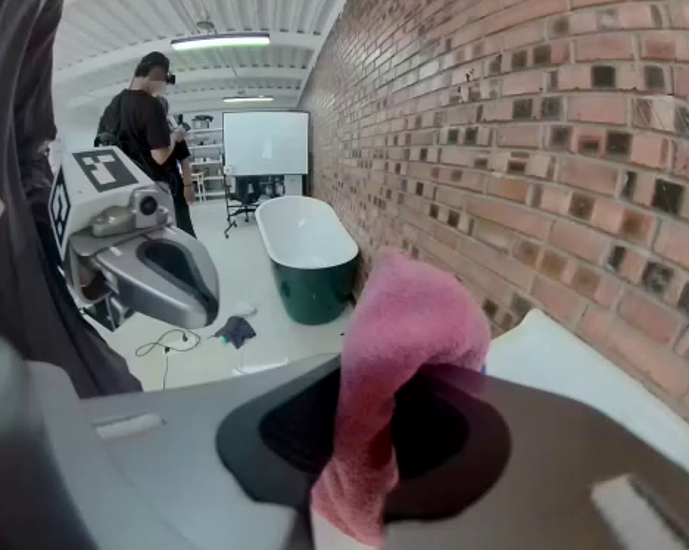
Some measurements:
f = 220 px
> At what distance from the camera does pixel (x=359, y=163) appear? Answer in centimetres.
128.6
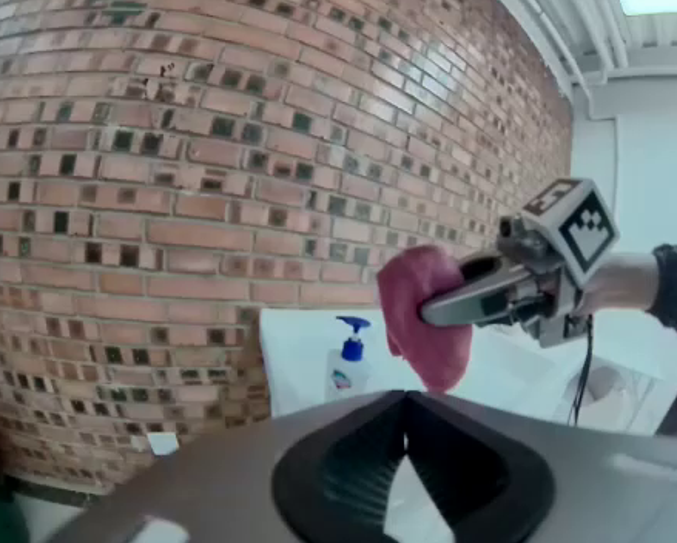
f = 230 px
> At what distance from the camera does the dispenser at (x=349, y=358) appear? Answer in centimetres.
29.6
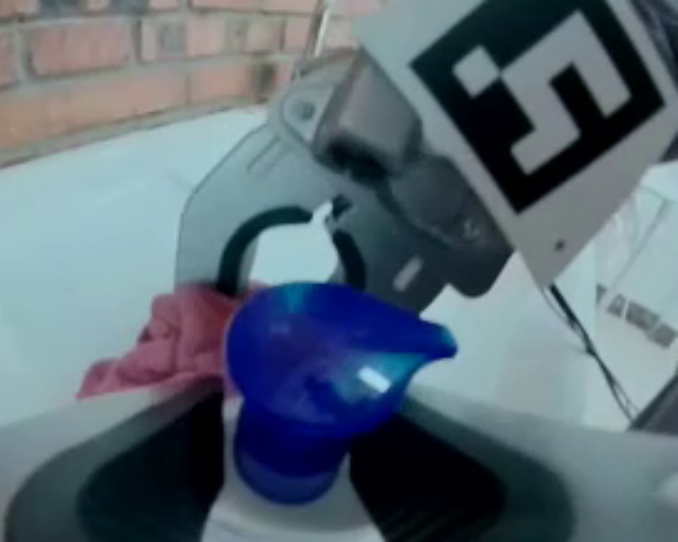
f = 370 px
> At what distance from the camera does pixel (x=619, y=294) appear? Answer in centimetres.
123.7
